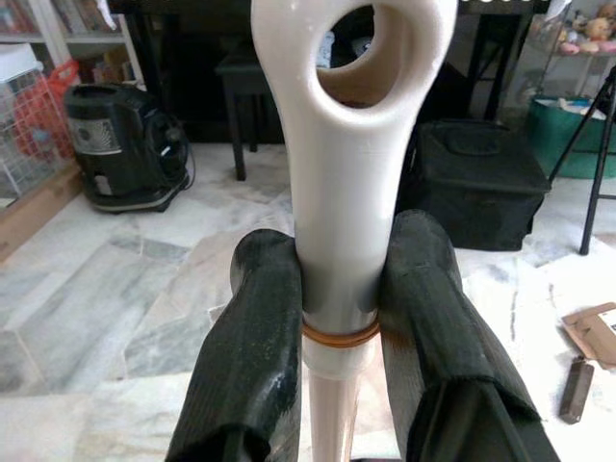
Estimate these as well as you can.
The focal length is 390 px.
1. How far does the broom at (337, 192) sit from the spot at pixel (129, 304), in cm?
Roughly 110.5 cm.
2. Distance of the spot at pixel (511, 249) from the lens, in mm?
Roughly 1190 mm.
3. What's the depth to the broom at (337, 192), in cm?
Roughly 6.9 cm.
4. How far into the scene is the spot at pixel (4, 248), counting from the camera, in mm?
Roughly 1165 mm.
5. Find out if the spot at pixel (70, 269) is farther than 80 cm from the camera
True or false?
True.
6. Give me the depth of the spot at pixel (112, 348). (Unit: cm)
Roughly 93.5 cm.
